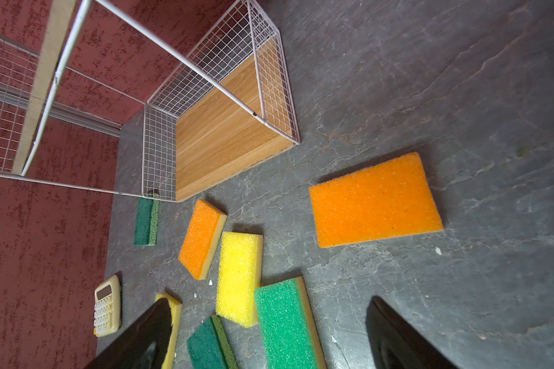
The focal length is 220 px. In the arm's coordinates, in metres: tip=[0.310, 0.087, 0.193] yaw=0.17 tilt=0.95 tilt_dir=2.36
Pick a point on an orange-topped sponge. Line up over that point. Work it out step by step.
Orange-topped sponge: at (376, 204)
Going straight down, the gripper lands at: (371, 274)
Gap right in the picture ≈ 0.017 m
Gap up in the picture ≈ 0.066 m
Picture right, in the arm's axes = (cos(yaw), sin(yaw)) = (cos(0.17), sin(0.17)) = (0.986, 0.169)
Picture up, in the arm's axes = (-sin(yaw), cos(yaw)) = (-0.169, 0.986)
Move = gap right × picture right + gap up × picture up = 0.017 × (0.986, 0.169) + 0.066 × (-0.169, 0.986) = (0.006, 0.068) m
New position = tip + move = (0.310, 0.087) + (0.006, 0.068) = (0.316, 0.155) m
Distance to move = √(0.006² + 0.068²) = 0.068 m
Lined up to begin with (within 0.02 m)? 0.068 ≥ 0.02, so no
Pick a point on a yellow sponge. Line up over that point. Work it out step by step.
Yellow sponge: at (242, 245)
Going straight down, the gripper lands at: (371, 274)
Gap right in the picture ≈ -0.166 m
Gap up in the picture ≈ 0.030 m
Picture right, in the arm's axes = (cos(yaw), sin(yaw)) = (cos(0.17), sin(0.17)) = (0.986, 0.169)
Picture up, in the arm's axes = (-sin(yaw), cos(yaw)) = (-0.169, 0.986)
Move = gap right × picture right + gap up × picture up = -0.166 × (0.986, 0.169) + 0.030 × (-0.169, 0.986) = (-0.169, 0.002) m
New position = tip + move = (0.310, 0.087) + (-0.169, 0.002) = (0.141, 0.089) m
Distance to move = √((-0.169)² + 0.002²) = 0.169 m
Lined up to begin with (within 0.02 m)? 0.169 ≥ 0.02, so no
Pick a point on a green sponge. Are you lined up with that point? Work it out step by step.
Green sponge: at (214, 363)
Going straight down, the gripper lands at: (371, 274)
Gap right in the picture ≈ -0.225 m
Gap up in the picture ≈ -0.126 m
Picture right, in the arm's axes = (cos(yaw), sin(yaw)) = (cos(0.17), sin(0.17)) = (0.986, 0.169)
Picture up, in the arm's axes = (-sin(yaw), cos(yaw)) = (-0.169, 0.986)
Move = gap right × picture right + gap up × picture up = -0.225 × (0.986, 0.169) + (-0.126) × (-0.169, 0.986) = (-0.201, -0.162) m
New position = tip + move = (0.310, 0.087) + (-0.201, -0.162) = (0.109, -0.075) m
Distance to move = √((-0.201)² + (-0.162)²) = 0.258 m
Lined up (within 0.02 m)? 0.258 ≥ 0.02, so no
